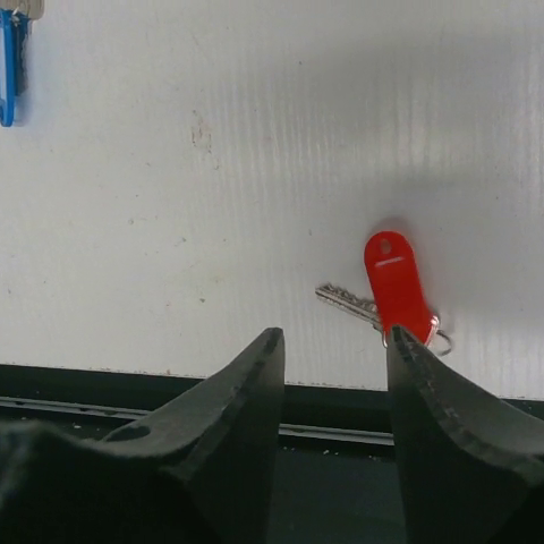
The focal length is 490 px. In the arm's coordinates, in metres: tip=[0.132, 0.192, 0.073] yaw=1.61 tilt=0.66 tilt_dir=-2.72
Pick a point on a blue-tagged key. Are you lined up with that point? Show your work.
Blue-tagged key: at (11, 23)
Where the gripper would land if it went straight down: (372, 285)
Offset right in the picture ≈ -0.158 m
Offset up in the picture ≈ 0.106 m
Picture right, in the arm's axes = (cos(yaw), sin(yaw)) = (cos(1.61), sin(1.61)) = (-0.039, 0.999)
Picture up, in the arm's axes = (-sin(yaw), cos(yaw)) = (-0.999, -0.039)
Move = offset right * picture right + offset up * picture up = -0.158 * (-0.039, 0.999) + 0.106 * (-0.999, -0.039) = (-0.100, -0.162) m
New position = tip + move = (0.132, 0.192) + (-0.100, -0.162) = (0.032, 0.030) m
Length of the move = sqrt((-0.100)^2 + (-0.162)^2) = 0.190 m
Lined up (within 0.02 m)? 0.190 >= 0.02, so no
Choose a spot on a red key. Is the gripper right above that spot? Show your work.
Red key: at (389, 254)
Where the gripper would land if it went straight down: (372, 285)
Offset right in the picture ≈ 0.007 m
Offset up in the picture ≈ 0.013 m
Picture right, in the arm's axes = (cos(yaw), sin(yaw)) = (cos(1.61), sin(1.61)) = (-0.039, 0.999)
Picture up, in the arm's axes = (-sin(yaw), cos(yaw)) = (-0.999, -0.039)
Move = offset right * picture right + offset up * picture up = 0.007 * (-0.039, 0.999) + 0.013 * (-0.999, -0.039) = (-0.013, 0.006) m
New position = tip + move = (0.132, 0.192) + (-0.013, 0.006) = (0.119, 0.198) m
Length of the move = sqrt((-0.013)^2 + 0.006^2) = 0.014 m
Lined up (within 0.02 m)? 0.014 < 0.02, so yes
